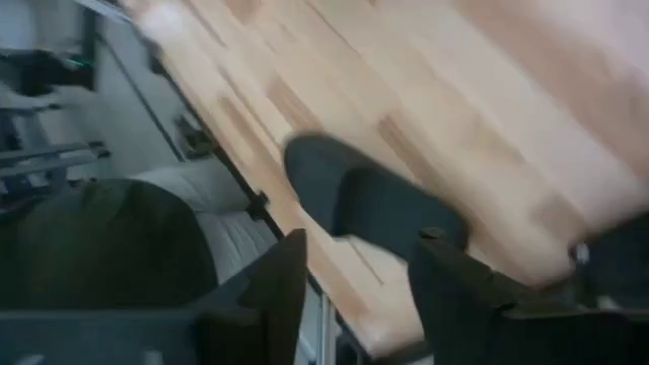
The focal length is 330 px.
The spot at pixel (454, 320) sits 74 millimeters from the camera.
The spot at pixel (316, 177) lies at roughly 356 millimeters from the camera.
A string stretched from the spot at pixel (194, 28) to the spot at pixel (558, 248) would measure 553 millimeters.
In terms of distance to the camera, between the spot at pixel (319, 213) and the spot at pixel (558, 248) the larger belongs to the spot at pixel (319, 213).
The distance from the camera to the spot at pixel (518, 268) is 298 millimeters.
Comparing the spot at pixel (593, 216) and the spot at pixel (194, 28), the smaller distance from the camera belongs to the spot at pixel (593, 216).
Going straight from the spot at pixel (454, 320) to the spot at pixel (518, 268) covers 272 millimeters.
